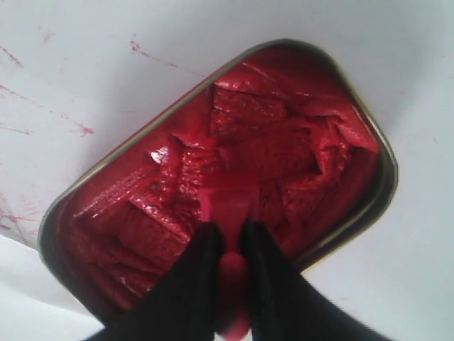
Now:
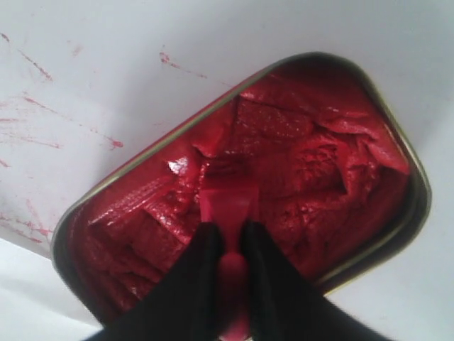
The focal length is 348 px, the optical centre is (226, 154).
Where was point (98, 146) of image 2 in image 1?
[69, 133]
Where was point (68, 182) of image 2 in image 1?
[38, 169]
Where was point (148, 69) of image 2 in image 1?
[119, 58]
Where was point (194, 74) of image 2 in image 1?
[164, 63]
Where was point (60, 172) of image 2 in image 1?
[30, 158]
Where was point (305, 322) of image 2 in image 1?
on the gripper
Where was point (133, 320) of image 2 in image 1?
on the gripper
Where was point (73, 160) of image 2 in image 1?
[43, 147]
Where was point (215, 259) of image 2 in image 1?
on the gripper
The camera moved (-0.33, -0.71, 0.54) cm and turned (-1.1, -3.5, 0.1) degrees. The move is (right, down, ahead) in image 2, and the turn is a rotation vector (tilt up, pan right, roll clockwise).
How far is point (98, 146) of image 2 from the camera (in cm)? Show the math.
Match in image 1: (69, 133)
Lens distortion: small
With the camera's turn undone = (69, 133) rotated by (1.1, 3.5, -0.1) degrees = (94, 127)
Shift in y = 127 - 146 = -19 px
Pixels from centre = 127 - 154 = -27 px
Depth = (focal length × move down - pixels from centre × move ahead) / shift = (348 × (-0.71) - (-27) × 0.54) / (-19) = (-247.08 - (-14.58)) / (-19) = -232.5 / (-19) = 12.2 cm
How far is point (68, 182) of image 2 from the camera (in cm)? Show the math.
Match in image 1: (38, 169)
Lens distortion: small
With the camera's turn undone = (38, 169) rotated by (1.1, 3.5, -0.1) degrees = (65, 162)
Shift in y = 162 - 182 = -20 px
Pixels from centre = 162 - 154 = 8 px
Depth = (focal length × move down - pixels from centre × move ahead) / shift = (348 × (-0.71) - 8 × 0.54) / (-20) = (-247.08 - 4.32) / (-20) = -251.4 / (-20) = 12.6 cm
